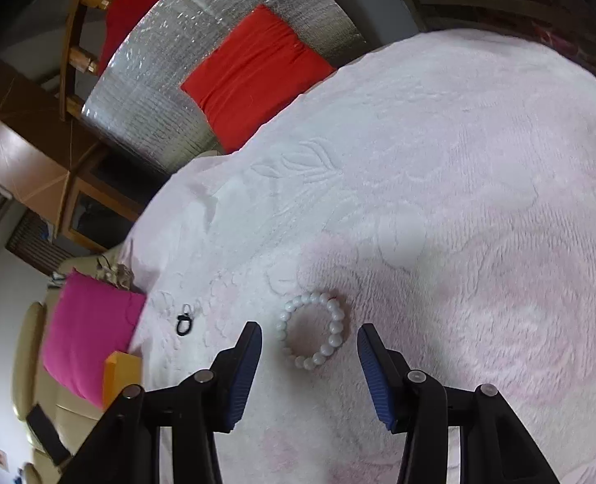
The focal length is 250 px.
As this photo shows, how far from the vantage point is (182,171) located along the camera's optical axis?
2.099 ft

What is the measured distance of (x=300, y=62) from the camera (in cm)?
57.7

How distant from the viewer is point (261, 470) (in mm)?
150

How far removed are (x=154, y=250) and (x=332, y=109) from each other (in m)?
0.577

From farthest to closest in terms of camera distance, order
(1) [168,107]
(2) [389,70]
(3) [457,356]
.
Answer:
(1) [168,107], (2) [389,70], (3) [457,356]

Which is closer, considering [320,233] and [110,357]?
[320,233]

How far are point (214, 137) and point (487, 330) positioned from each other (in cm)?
105.7

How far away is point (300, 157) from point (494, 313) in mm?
304

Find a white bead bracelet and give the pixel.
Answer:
[314,331]

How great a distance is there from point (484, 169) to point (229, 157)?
579mm

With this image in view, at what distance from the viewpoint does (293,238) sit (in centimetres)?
25.7

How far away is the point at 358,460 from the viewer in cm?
11.6

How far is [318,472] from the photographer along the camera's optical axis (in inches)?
4.95

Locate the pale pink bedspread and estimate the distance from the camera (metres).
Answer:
(446,202), 0.168 metres

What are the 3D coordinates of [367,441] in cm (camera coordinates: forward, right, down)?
(12.0, 4.4, 12.7)

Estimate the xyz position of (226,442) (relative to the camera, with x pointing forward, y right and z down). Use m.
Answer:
(0.188, -0.075, 0.200)

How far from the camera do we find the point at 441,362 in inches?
4.75

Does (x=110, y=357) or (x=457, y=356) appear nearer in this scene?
(x=457, y=356)

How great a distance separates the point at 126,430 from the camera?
43mm
